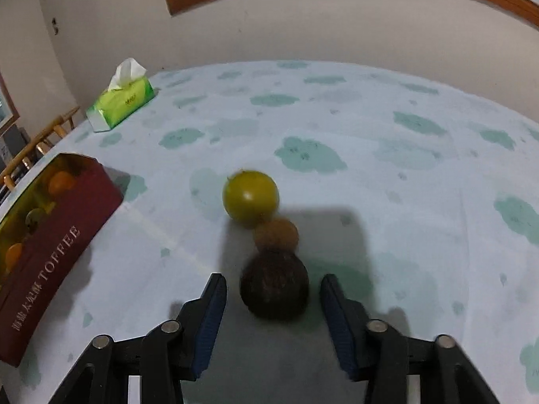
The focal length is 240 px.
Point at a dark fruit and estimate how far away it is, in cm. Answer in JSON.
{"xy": [274, 289], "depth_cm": 10.9}
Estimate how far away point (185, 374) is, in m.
0.062
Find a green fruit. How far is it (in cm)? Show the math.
Location: (251, 196)
Edges: (225, 210), (276, 184)
Size in pixels = sqrt((276 - 225)^2 + (210 - 184)^2) = 57 px
True size: about 3.6 cm
Depth = focal length * true size / size in pixels = 240 * 3.6 / 57 = 15.2 cm
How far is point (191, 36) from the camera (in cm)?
71.7
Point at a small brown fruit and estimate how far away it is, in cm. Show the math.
Location: (277, 236)
Edges: (253, 232), (298, 234)
Size in pixels = sqrt((298 - 253)^2 + (234 - 232)^2) = 45 px
True size: about 2.5 cm
Depth = focal length * true size / size in pixels = 240 * 2.5 / 45 = 13.3 cm
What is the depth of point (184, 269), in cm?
14.9
